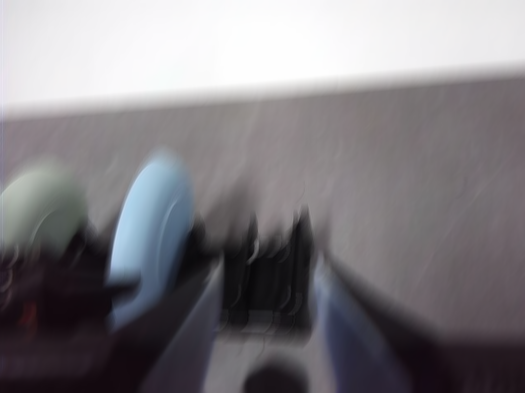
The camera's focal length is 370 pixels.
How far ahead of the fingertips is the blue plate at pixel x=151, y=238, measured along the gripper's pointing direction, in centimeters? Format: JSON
{"answer_cm": 18.3}

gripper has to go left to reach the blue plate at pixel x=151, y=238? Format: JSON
{"answer": true}

